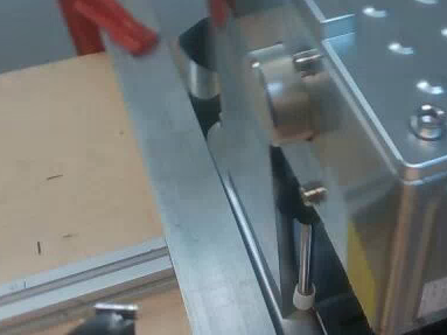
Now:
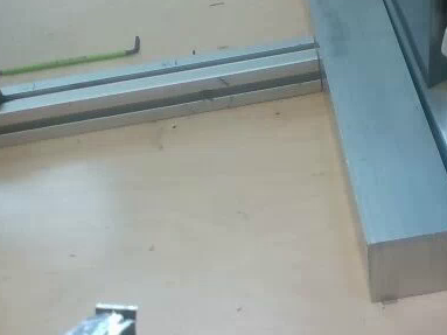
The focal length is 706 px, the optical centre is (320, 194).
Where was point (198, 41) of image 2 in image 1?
[41, 229]
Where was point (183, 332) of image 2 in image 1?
out of view
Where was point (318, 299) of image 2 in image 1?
out of view
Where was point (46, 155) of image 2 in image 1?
out of view
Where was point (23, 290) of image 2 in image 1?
out of view
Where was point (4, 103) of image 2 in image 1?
out of view
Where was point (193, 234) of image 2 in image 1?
out of view
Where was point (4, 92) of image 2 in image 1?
out of view
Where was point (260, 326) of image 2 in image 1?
out of view
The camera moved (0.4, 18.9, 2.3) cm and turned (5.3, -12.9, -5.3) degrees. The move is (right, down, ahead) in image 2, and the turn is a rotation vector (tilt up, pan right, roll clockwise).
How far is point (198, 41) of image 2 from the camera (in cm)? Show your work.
Same point in image 1: (41, 229)
Lens distortion: small
Corrected for the turn = (41, 229) rotated by (-5.3, 12.9, 5.3) degrees = (206, 273)
Parallax in y = 273 − 41 = 232 px
Pixels from centre = 273 − 194 = 79 px
Depth = (focal length × move down − pixels from centre × move ahead) ÷ parallax = (706 × 18.9 − 79 × 2.3) ÷ 232 = (13343.4 − 181.7) ÷ 232 = 13161.7 ÷ 232 = 56.7 cm
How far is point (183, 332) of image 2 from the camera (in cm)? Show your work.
Same point in image 1: out of view, so can't triangulate
Depth by eye ≈ 38.5 cm
